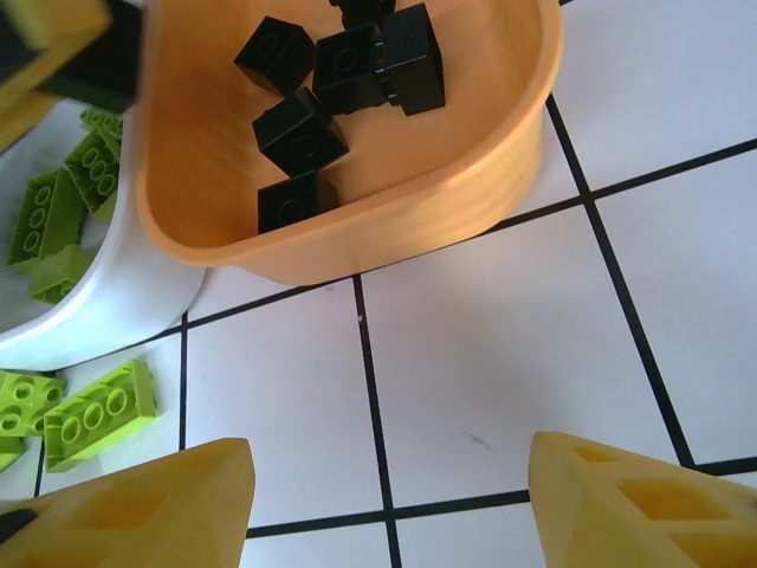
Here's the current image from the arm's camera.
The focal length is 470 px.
Q: If the lime green lego seen at [114, 407] slid a bit rightward in the camera's view, would the room between it and the gripper become smaller or larger?
a. smaller
b. larger
A: a.
Q: Gripper's leading side when heading for the lime green lego seen at [114, 407], camera view: right or left?
a. right
b. left
A: b.
Q: Relative to the glossy lime brick seen at [59, 272], does the gripper go toward or away from it when sliding slightly right in the camera's view?
a. away from
b. toward
A: a.
Q: Is the gripper's horizontal pixel coordinate larger or smaller than the glossy lime brick seen at [59, 272]'s, when x is measured from the left edge of the camera image?
a. larger
b. smaller
A: a.
